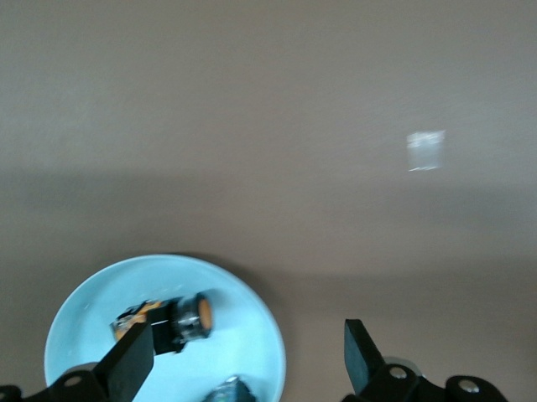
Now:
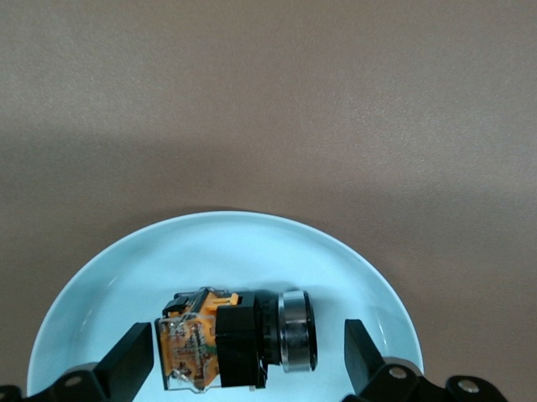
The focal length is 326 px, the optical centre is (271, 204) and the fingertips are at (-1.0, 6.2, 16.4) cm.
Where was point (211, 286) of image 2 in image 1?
[148, 299]
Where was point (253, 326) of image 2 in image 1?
[165, 318]
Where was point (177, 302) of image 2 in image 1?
[126, 310]
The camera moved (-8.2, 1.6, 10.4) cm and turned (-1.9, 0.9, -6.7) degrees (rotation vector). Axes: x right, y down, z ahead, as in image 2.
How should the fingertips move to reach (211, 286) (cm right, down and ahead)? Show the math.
Match in image 1: (148, 299)
Lens distortion: small
Without the rotation = (148, 299) rotated by (1.9, -0.9, 6.7) degrees = (134, 273)
Disparity in x = 134 - 211 = -77 px
Pixels from centre = 134 - 271 = -137 px
Depth = (focal length · move right - pixels from centre · move ahead) / disparity = (326 · (-8.2) - (-137) · 10.4) / (-77) = (-2673.2 - (-1424.8)) / (-77) = -1248.4 / (-77) = 16.2 cm
Right of the camera = (x - centre x) · depth / focal length = (211 - 271) · 16.2 / 326 = -3.0 cm
Down from the camera = (y - centre y) · depth / focal length = (286 - 204) · 16.2 / 326 = 4.1 cm
From the fingertips = (right, down, depth) - fingertips = (-3.0, 4.1, 16.2) - (-1.0, 6.2, 16.4) = (-2.0, -2.1, -0.2) cm
Between the fingers? no
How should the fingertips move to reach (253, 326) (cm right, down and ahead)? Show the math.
Match in image 1: (165, 318)
Lens distortion: small
Without the rotation = (165, 318) rotated by (1.9, -0.9, 6.7) degrees = (149, 293)
Disparity in x = 149 - 253 = -104 px
Pixels from centre = 149 - 271 = -122 px
Depth = (focal length · move right - pixels from centre · move ahead) / disparity = (326 · (-8.2) - (-122) · 10.4) / (-104) = (-2673.2 - (-1268.8)) / (-104) = -1404.4 / (-104) = 13.5 cm
Right of the camera = (x - centre x) · depth / focal length = (253 - 271) · 13.5 / 326 = -0.7 cm
Down from the camera = (y - centre y) · depth / focal length = (326 - 204) · 13.5 / 326 = 5.1 cm
From the fingertips = (right, down, depth) - fingertips = (-0.7, 5.1, 13.5) - (-1.0, 6.2, 16.4) = (0.3, -1.1, -2.9) cm
Between the fingers? maybe
